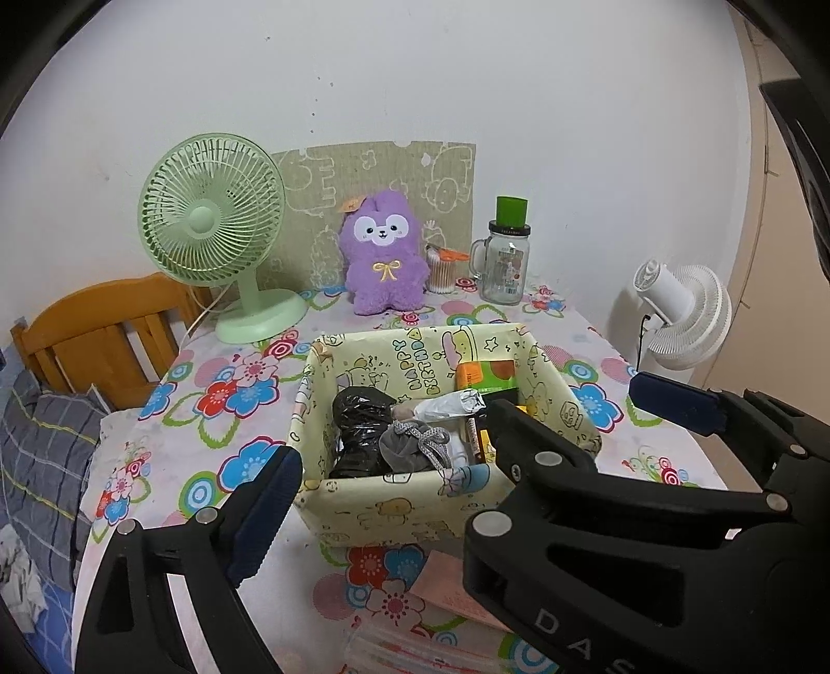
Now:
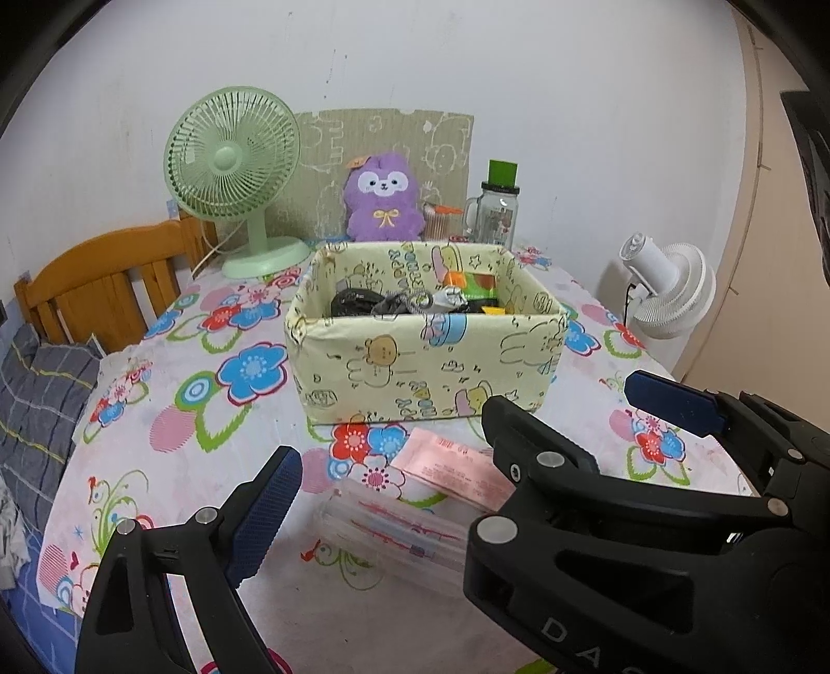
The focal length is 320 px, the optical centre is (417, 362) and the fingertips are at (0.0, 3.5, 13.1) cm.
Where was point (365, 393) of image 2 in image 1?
[379, 531]
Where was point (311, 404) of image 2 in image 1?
[322, 538]
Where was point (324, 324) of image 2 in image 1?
[327, 489]
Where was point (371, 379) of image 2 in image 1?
[384, 523]
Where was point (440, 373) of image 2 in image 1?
[459, 512]
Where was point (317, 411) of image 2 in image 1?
[329, 542]
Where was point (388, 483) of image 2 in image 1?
[408, 609]
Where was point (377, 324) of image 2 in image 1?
[389, 487]
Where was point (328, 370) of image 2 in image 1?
[337, 522]
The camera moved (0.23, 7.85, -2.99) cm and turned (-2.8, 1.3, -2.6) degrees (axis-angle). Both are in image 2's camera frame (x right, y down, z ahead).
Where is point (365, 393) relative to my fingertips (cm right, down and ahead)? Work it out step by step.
Match in image 1: (379, 531)
Lens distortion: too large to triangulate
Depth by eye ≈ 22.0 cm
Right of the camera = (x - centre x) * depth / focal length = (365 - 417) * 22.0 / 320 = -3.6 cm
Down from the camera = (y - centre y) * depth / focal length = (393 - 362) * 22.0 / 320 = 2.1 cm
From the fingertips = (right, down, depth) - fingertips = (-3.6, 2.1, 22.0) - (0.0, 3.5, 13.1) = (-3.6, -1.4, 8.9) cm
Would closing now pinch that exact spot? no
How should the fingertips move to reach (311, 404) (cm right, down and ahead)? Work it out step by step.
Match in image 1: (322, 538)
Lens distortion: too large to triangulate
Depth by eye ≈ 22.2 cm
Right of the camera ≈ -7.7 cm
Down from the camera ≈ 3.1 cm
From the fingertips = (right, down, depth) - fingertips = (-7.7, 3.1, 22.2) - (0.0, 3.5, 13.1) = (-7.7, -0.4, 9.1) cm
Would closing now pinch that exact spot? no
